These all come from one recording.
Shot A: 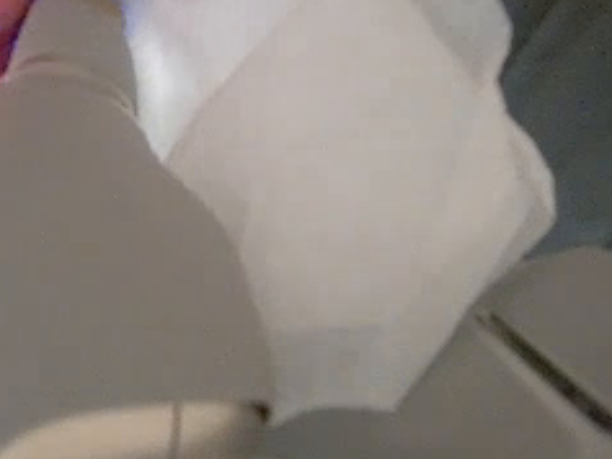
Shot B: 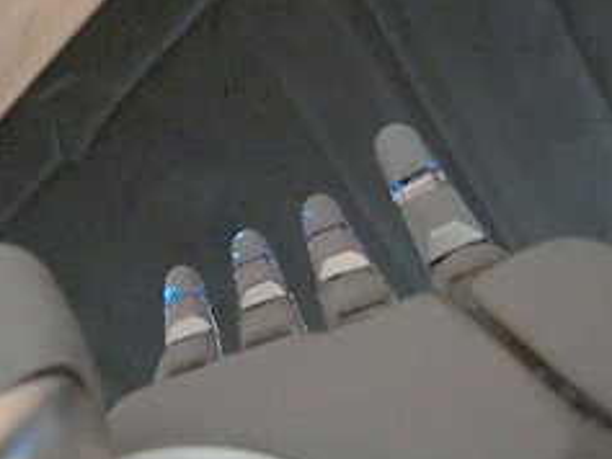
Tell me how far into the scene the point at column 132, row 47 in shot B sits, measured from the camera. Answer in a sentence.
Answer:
The point at column 132, row 47 in shot B has a depth from the camera of 56.3 cm.
